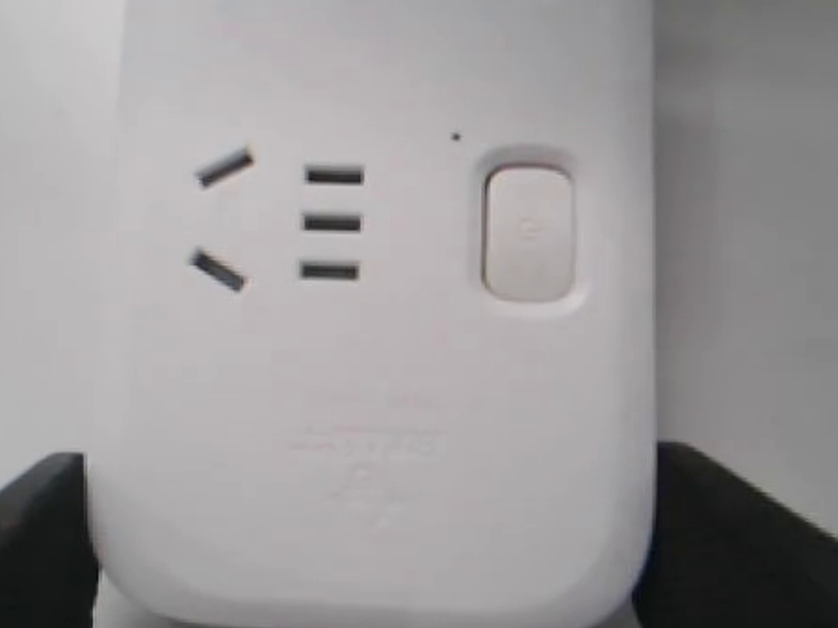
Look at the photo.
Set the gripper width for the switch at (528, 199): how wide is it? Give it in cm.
1.1 cm.
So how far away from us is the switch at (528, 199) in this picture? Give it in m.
0.114 m.
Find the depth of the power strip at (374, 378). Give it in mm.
110 mm.
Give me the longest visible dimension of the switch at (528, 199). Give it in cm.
1.7 cm.
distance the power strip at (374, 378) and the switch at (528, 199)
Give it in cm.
2.9 cm.
